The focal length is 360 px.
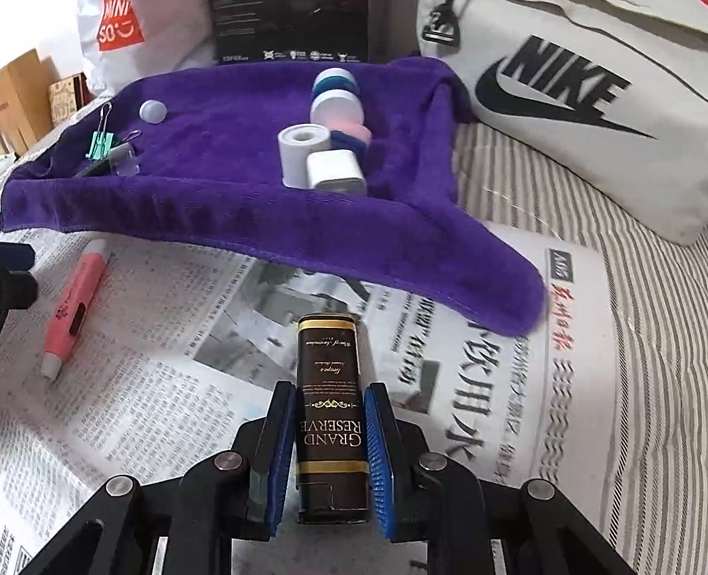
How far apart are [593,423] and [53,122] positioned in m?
1.122

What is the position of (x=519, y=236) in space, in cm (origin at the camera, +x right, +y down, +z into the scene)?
(8.9, -2.8, 17.7)

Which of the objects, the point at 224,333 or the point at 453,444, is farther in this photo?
the point at 224,333

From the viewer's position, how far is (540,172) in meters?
0.233

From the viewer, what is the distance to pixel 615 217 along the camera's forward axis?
0.208m

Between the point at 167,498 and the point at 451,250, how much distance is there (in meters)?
0.125

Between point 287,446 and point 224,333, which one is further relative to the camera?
point 224,333

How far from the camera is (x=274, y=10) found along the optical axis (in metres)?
0.323

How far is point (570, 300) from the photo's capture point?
0.148 meters

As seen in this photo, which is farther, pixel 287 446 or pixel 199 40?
pixel 199 40

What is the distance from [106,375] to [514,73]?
1.048ft

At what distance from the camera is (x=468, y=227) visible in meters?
0.130

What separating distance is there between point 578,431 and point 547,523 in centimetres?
7.4

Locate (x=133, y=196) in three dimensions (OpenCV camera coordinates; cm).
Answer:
(-11.6, -5.0, 16.1)

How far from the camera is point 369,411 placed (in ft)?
0.347

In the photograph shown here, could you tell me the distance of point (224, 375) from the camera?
0.433ft

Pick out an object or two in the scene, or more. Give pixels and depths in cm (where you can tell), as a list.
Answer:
- newspaper (138, 407): 12.0 cm
- dark brown bar-shaped box (330, 407): 11.2 cm
- pink marker (77, 302): 14.2 cm
- purple towel (219, 180)

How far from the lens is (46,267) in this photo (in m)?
0.172
